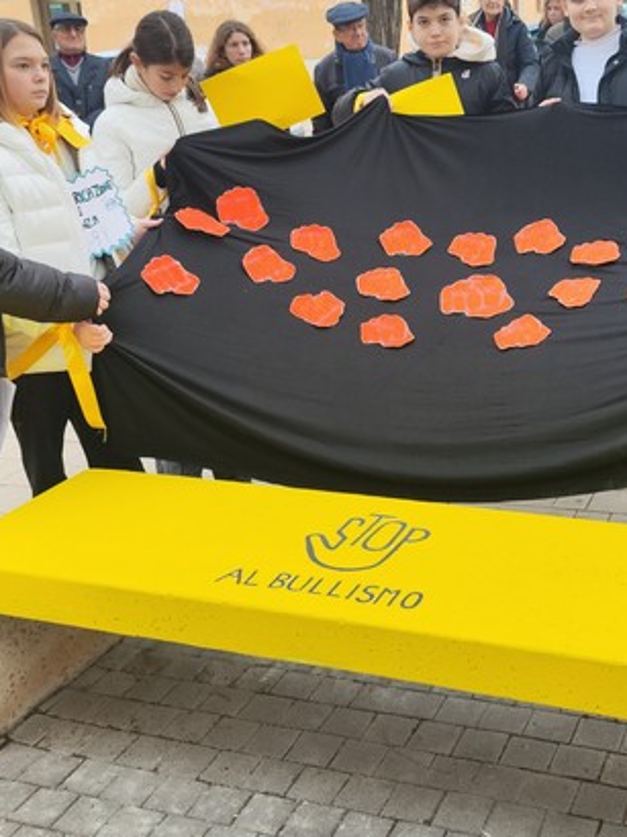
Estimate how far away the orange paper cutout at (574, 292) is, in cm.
312.4
